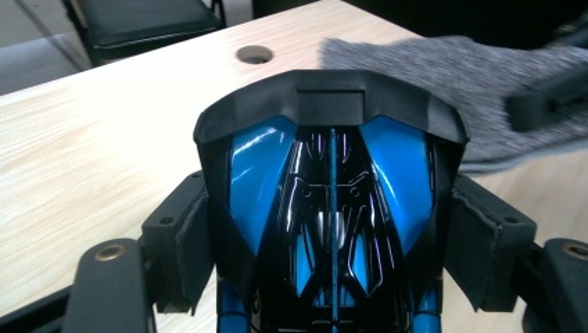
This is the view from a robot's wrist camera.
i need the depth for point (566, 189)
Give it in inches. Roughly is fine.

11

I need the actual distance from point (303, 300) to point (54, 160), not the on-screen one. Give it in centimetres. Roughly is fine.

28

